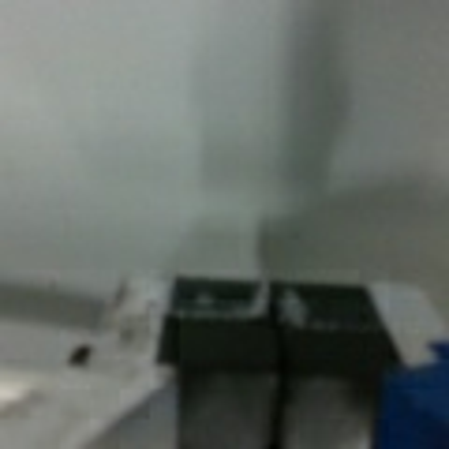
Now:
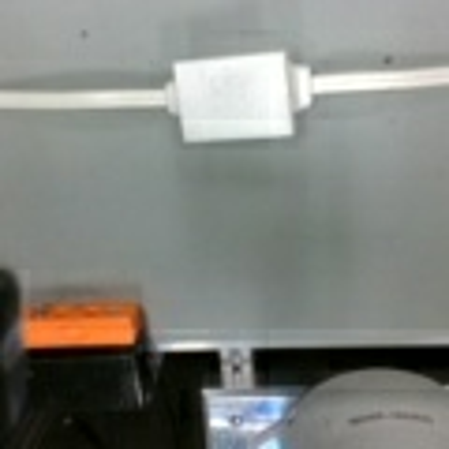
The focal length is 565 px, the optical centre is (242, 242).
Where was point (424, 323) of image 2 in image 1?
out of view
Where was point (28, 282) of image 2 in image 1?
out of view
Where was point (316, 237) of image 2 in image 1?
out of view
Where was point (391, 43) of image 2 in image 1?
out of view
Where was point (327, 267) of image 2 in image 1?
out of view
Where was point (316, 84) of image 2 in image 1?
out of view
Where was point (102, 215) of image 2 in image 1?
out of view
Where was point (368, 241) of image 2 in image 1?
out of view
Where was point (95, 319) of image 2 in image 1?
out of view
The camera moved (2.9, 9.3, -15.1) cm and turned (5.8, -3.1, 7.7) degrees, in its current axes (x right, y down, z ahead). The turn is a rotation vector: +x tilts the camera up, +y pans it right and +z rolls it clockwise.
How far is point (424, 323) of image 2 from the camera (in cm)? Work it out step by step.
Same point in image 1: out of view, so can't triangulate
Estimated depth ≈ 26.9 cm
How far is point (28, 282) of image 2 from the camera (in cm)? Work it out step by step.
Same point in image 1: out of view, so can't triangulate
Estimated depth ≈ 27.8 cm
